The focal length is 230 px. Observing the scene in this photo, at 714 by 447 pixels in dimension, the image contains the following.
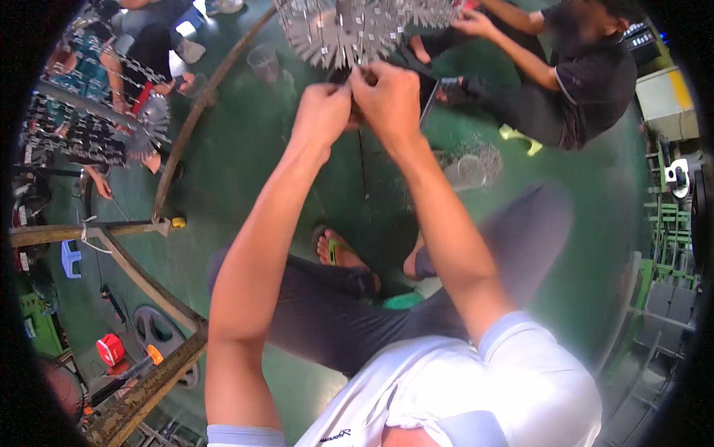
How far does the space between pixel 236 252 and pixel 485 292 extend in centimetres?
31.0

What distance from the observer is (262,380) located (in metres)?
0.209

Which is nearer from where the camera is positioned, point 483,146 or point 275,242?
point 275,242

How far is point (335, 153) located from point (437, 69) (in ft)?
1.716

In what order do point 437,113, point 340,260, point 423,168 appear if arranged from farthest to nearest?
point 437,113
point 340,260
point 423,168

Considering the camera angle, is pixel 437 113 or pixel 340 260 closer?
pixel 340 260

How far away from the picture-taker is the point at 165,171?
53.3 centimetres

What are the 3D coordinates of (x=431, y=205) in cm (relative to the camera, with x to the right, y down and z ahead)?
(9.2, -2.0, 28.7)

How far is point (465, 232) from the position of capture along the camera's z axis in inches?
11.24

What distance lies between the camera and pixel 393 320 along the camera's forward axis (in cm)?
45.2

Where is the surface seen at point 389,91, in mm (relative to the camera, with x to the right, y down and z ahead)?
(34, -150, 235)

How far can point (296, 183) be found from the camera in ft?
0.765

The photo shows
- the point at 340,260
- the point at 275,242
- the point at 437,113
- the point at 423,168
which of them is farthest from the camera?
the point at 437,113

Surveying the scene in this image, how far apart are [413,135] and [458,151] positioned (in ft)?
1.939

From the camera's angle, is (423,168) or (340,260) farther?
(340,260)

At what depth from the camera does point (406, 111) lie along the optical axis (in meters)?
0.250

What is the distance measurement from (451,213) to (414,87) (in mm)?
168

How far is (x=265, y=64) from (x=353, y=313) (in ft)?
2.663

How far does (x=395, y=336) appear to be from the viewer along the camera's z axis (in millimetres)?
421

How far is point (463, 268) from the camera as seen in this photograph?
0.289 meters

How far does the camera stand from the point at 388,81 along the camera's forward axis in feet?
0.759

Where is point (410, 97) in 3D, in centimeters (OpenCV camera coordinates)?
(6.0, -14.8, 24.1)

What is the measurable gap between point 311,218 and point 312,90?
52.3 centimetres
